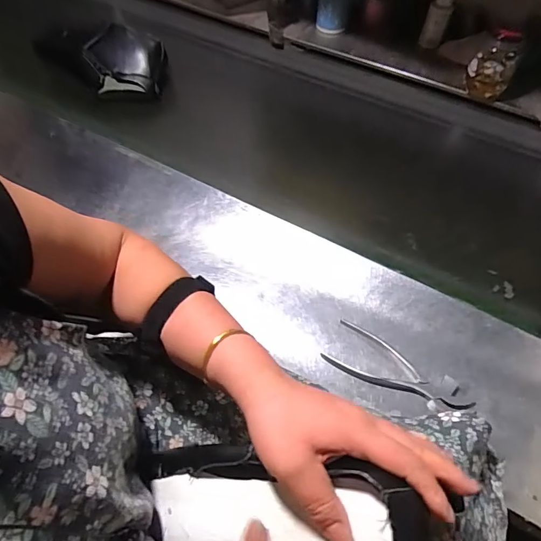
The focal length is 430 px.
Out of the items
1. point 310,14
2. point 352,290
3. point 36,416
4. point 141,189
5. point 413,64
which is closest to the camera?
point 36,416

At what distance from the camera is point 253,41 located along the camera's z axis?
0.992 meters

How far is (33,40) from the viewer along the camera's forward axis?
0.920 meters

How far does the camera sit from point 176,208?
0.701 meters

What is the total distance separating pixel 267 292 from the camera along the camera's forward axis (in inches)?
24.78

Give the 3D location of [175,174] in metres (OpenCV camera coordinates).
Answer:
(-0.162, -0.163, 0.731)

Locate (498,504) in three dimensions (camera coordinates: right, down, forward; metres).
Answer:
(0.249, 0.255, 0.468)

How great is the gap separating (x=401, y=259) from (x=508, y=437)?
285mm

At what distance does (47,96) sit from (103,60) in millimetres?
169

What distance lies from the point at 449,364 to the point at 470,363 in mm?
27

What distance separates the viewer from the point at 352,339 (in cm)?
59.0

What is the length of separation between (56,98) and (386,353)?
0.853 m

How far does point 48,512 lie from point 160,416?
0.206 m

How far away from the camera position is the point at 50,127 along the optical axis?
2.661ft

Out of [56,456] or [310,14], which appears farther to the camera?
[310,14]

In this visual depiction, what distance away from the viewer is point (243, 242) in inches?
26.23

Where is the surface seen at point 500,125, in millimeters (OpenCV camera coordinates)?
(452, -284, 842)

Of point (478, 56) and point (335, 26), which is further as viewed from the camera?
point (335, 26)

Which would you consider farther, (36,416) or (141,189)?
(141,189)

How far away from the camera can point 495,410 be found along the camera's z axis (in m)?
0.532

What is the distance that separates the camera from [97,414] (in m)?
0.304

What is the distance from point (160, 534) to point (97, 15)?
3.858ft

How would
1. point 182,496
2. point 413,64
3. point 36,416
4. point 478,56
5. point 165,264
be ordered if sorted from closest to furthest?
point 36,416 < point 182,496 < point 165,264 < point 478,56 < point 413,64
